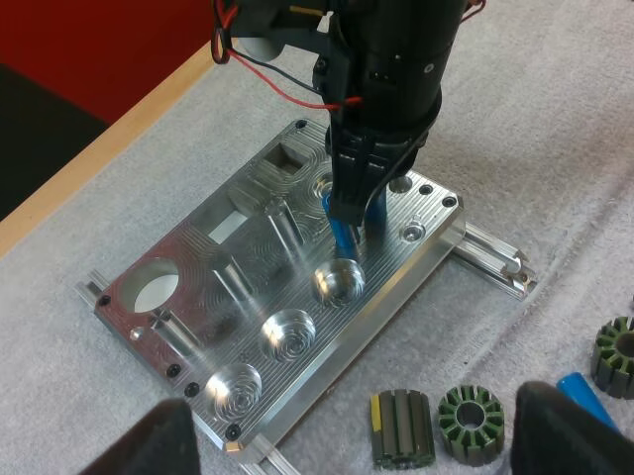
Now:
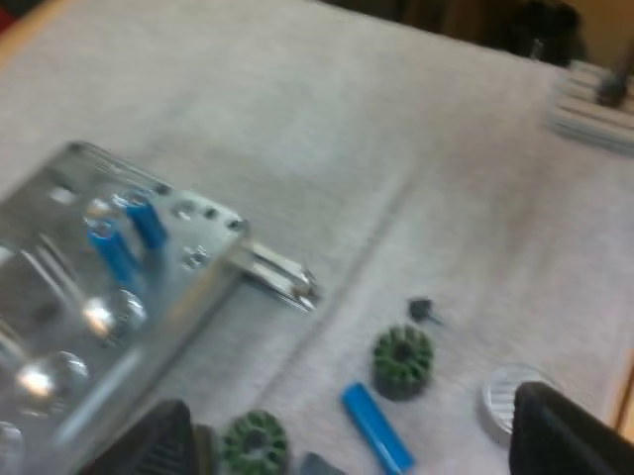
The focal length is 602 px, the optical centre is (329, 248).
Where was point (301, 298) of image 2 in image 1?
[512, 280]
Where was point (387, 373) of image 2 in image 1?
[611, 366]
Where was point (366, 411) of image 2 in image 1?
[585, 400]
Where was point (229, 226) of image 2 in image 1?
[444, 202]
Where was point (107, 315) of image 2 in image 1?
[331, 280]
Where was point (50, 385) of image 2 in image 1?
[282, 338]
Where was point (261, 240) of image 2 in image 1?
[471, 220]
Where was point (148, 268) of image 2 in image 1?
[367, 239]
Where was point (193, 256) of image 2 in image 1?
[409, 230]
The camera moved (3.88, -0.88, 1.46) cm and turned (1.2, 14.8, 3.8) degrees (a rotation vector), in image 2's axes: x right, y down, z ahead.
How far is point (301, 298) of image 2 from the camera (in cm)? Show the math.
In image 1: (512, 280)
Lens distortion: small
With the camera's turn undone = (512, 280) rotated by (-1.2, -14.8, -3.8) degrees = (353, 284)
Disparity in x = 353 - 301 = 52 px
Pixels from centre = 353 - 329 = 24 px
Depth = (focal length * move right - pixels from centre * move ahead) / disparity = (602 * 3.88 - 24 * 1.46) / 52 = (2335.76 - 35.04) / 52 = 2300.72 / 52 = 44.2 cm
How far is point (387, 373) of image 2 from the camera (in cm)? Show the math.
In image 1: (611, 366)
Lens distortion: small
With the camera's turn undone = (611, 366) rotated by (-1.2, -14.8, -3.8) degrees = (446, 356)
Disparity in x = 446 - 387 = 59 px
Pixels from centre = 446 - 329 = 117 px
Depth = (focal length * move right - pixels from centre * move ahead) / disparity = (602 * 3.88 - 117 * 1.46) / 59 = (2335.76 - 170.82) / 59 = 2164.94 / 59 = 36.7 cm
